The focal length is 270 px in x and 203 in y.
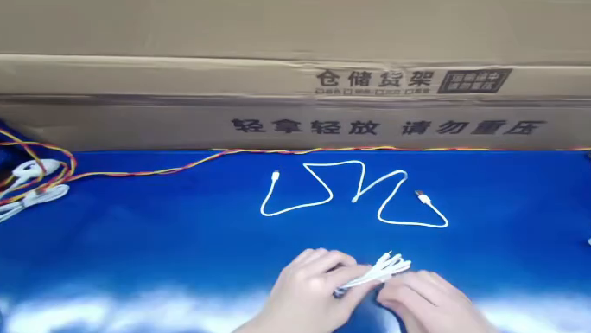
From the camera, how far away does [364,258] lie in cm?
34.9

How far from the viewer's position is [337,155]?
48.2 cm

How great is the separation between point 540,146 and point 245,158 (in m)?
0.534

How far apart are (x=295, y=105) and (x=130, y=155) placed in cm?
34.9

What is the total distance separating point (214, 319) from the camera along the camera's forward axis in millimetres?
338

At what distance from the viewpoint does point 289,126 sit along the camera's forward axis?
0.445m

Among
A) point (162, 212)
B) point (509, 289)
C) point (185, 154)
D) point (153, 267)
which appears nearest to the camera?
point (509, 289)

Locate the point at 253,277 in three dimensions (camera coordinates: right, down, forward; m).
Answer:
(-0.047, 0.180, 0.369)

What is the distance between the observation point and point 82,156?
56.6 cm

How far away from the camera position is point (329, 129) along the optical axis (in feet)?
1.425

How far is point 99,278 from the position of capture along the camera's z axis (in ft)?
1.329

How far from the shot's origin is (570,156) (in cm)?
42.0

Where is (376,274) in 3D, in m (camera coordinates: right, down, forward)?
(0.097, 0.167, 0.323)

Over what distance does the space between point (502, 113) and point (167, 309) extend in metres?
0.555

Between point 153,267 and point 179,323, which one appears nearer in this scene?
point 179,323

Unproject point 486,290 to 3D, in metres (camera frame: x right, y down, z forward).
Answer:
(0.231, 0.198, 0.310)

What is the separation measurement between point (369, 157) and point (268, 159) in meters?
0.177

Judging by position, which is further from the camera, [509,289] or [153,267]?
[153,267]

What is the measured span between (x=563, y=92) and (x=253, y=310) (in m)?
0.536

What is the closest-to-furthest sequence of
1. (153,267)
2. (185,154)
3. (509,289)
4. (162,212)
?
(509,289) → (153,267) → (162,212) → (185,154)

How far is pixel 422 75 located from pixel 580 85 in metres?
0.221

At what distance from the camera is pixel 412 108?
361 mm
